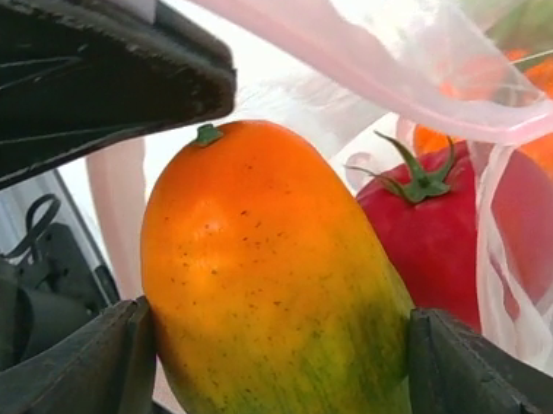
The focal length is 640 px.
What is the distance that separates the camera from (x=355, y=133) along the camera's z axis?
39.5 centimetres

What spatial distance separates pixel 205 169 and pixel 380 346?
0.053m

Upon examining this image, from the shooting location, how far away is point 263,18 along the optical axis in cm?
11.6

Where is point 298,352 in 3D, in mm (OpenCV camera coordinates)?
(5, 30, 129)

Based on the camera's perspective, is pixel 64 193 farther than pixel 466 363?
Yes

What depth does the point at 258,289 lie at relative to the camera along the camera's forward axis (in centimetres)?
12.9

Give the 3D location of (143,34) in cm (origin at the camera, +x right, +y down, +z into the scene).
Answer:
(-2.7, -3.5, 13.0)

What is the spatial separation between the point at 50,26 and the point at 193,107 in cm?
3.7

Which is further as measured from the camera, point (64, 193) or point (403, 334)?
point (64, 193)

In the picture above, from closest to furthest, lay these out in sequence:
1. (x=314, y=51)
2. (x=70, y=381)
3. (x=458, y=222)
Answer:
1. (x=70, y=381)
2. (x=314, y=51)
3. (x=458, y=222)

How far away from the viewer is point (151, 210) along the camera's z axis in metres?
0.142

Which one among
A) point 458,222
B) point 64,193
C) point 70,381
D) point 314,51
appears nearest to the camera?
point 70,381

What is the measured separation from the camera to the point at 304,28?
0.117 m

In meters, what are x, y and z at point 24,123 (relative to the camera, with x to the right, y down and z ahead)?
(-0.055, -0.018, 0.140)

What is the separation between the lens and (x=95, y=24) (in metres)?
0.124

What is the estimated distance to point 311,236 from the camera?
131 mm

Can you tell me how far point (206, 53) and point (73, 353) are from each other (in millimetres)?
72

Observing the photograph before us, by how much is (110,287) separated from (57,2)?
0.383 meters

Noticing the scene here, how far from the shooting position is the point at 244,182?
0.133 metres

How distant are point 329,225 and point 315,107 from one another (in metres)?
0.291

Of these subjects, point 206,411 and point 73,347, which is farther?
point 206,411

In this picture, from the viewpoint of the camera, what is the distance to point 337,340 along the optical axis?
13.0cm

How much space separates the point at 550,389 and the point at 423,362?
0.135ft
